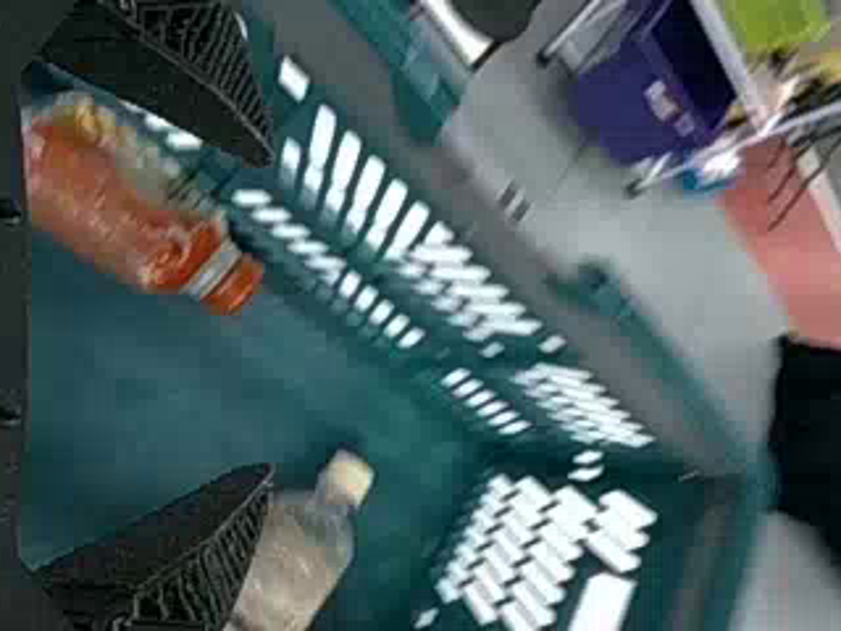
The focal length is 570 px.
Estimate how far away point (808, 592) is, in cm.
248.3
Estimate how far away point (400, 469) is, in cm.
44.3
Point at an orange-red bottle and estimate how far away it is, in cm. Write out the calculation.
Pixel: (132, 224)
Opposite edges: (97, 264), (174, 161)
Apparent span = √((174 − 97)² + (264 − 161)²) = 129 px
True span ≈ 6.8 cm
Depth = focal length × true span ÷ apparent span = 570 × 6.8 ÷ 129 = 30.0 cm
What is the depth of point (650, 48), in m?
1.449
